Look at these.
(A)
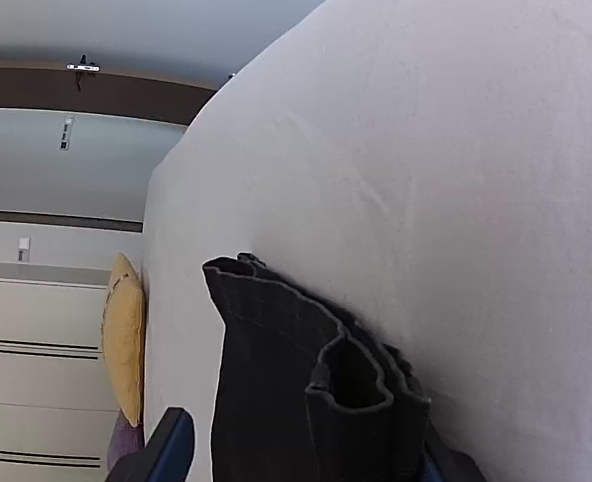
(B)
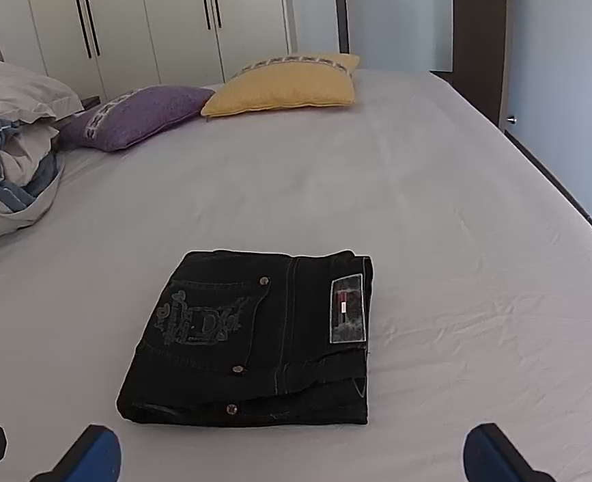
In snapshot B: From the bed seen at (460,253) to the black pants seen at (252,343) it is 0.31 m.
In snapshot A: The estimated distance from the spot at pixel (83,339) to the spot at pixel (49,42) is 1.78 m.
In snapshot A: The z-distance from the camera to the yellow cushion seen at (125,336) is 1.11 m.
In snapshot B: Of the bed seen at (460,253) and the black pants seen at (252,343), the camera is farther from the bed.
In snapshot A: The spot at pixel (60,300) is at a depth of 2.27 m.
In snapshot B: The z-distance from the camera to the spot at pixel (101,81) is 2.39 m.
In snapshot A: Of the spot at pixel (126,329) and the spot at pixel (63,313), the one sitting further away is the spot at pixel (63,313).
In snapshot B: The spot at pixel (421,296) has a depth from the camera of 0.48 m.
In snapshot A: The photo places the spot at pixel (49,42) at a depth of 1.83 m.
